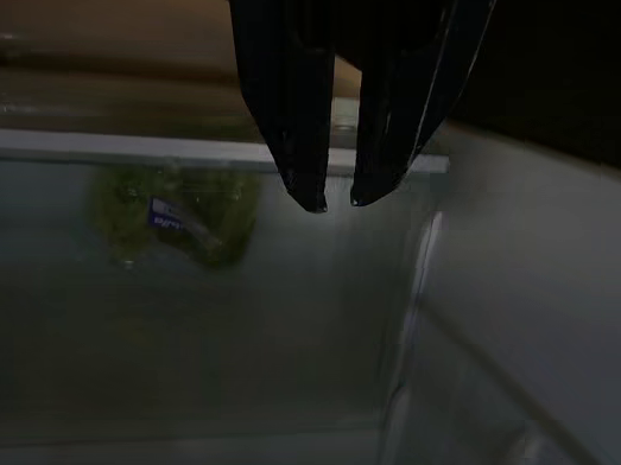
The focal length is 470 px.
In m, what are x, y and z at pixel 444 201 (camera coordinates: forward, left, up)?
(0.345, -0.096, 0.022)

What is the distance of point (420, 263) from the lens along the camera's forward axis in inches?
14.48

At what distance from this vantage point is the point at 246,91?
7.7cm

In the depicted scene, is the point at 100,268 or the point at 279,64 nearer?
the point at 279,64

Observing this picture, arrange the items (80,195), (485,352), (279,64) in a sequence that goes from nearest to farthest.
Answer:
(279,64) → (485,352) → (80,195)

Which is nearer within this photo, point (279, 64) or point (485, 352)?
point (279, 64)

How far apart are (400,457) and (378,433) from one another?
0.029 meters

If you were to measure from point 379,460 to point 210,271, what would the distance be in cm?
24.5

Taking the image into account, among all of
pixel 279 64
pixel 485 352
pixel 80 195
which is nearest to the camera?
pixel 279 64

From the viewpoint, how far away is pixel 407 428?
0.393 metres

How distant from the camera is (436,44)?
0.227 feet

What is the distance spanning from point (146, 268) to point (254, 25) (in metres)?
0.435

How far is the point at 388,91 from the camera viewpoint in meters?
0.076

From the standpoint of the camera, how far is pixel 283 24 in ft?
0.219

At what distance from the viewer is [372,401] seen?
1.432 ft

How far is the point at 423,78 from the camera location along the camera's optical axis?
7.4 cm

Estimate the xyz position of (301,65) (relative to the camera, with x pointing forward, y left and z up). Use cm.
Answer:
(7.1, 0.1, 2.5)

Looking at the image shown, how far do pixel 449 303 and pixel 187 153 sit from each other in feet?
0.683

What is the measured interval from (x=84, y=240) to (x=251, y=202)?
16.7 centimetres

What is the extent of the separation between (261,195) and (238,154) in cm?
15.5

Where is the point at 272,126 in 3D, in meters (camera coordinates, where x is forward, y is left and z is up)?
(0.081, 0.007, 0.018)

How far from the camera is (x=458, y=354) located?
1.072 ft

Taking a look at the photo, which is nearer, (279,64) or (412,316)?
(279,64)
